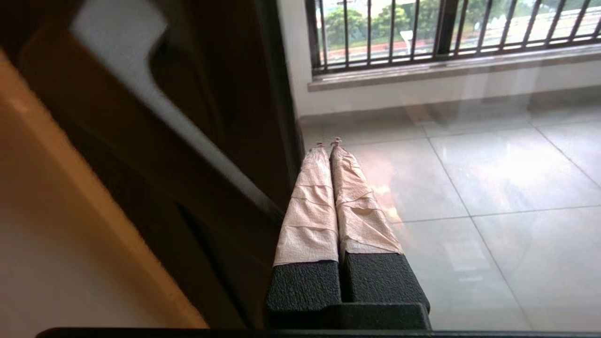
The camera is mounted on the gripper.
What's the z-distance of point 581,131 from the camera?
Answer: 1584 millimetres
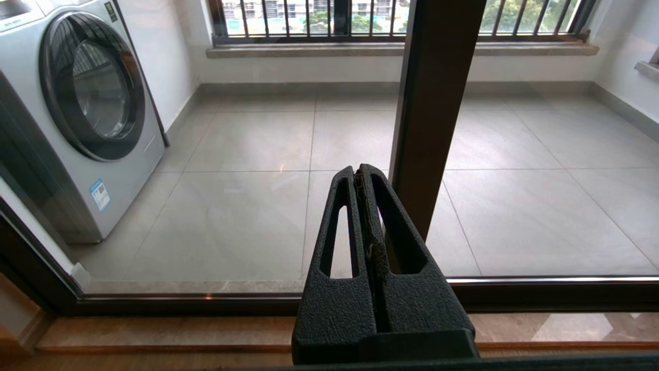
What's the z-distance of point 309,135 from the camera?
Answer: 1750 millimetres
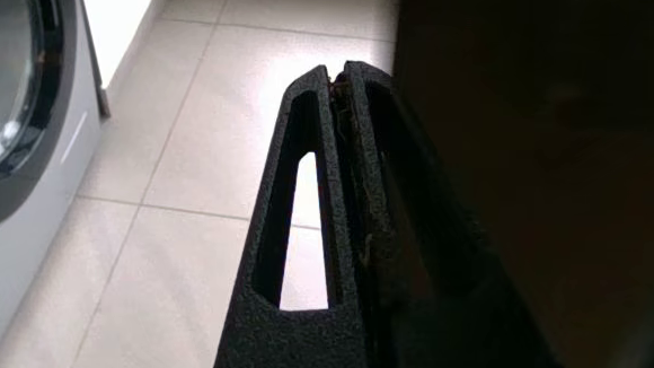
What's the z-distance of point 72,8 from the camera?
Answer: 1142 millimetres
